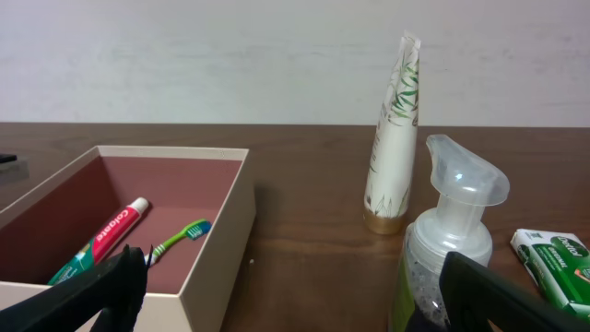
### Relative to my gripper, is the bottle at pixel [447, 230] on the left or the right?
right

### Say how far the tool tip is from the toothpaste tube at pixel [103, 243]. Report lengths in cm.
30.3

### Compute the distance along the gripper's forward axis from the finger tips to the bottle at pixel [447, 230]. Report lengths in cm.
6.0

